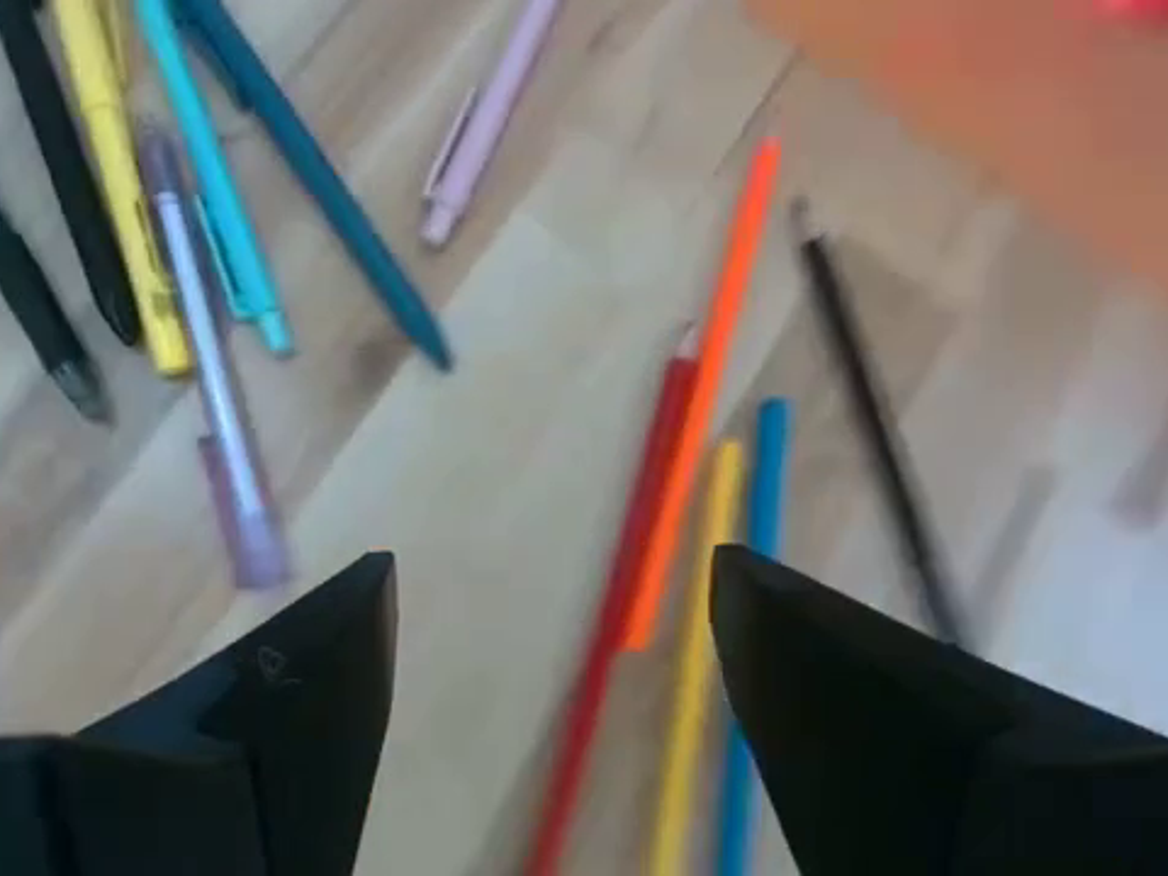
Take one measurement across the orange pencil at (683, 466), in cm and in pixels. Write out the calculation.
Actual size ~ 16.5 cm
Edge pixels: (634, 651), (772, 136)
Size in pixels = sqrt((772 - 634)**2 + (651 - 136)**2) = 533 px
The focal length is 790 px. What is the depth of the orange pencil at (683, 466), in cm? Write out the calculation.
Depth = focal length * actual size / size in pixels = 790 * 16.5 / 533 = 24.5 cm
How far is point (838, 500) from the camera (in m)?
0.234
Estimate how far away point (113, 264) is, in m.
0.208
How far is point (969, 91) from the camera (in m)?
0.261
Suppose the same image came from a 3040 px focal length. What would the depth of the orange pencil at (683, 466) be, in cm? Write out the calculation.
Depth = focal length * actual size / size in pixels = 3040 * 16.5 / 533 = 94.1 cm
